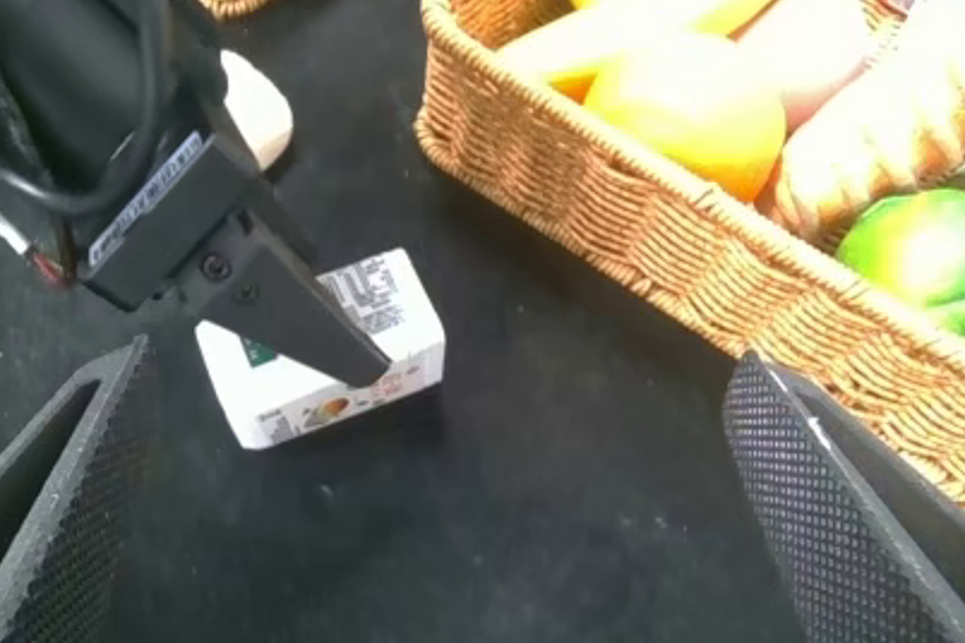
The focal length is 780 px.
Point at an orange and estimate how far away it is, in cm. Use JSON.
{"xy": [680, 92], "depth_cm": 27.4}
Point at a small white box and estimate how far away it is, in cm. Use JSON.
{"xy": [284, 401], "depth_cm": 26.6}
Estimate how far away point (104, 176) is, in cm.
18.0
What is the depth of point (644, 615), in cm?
27.4
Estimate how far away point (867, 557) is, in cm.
9.0
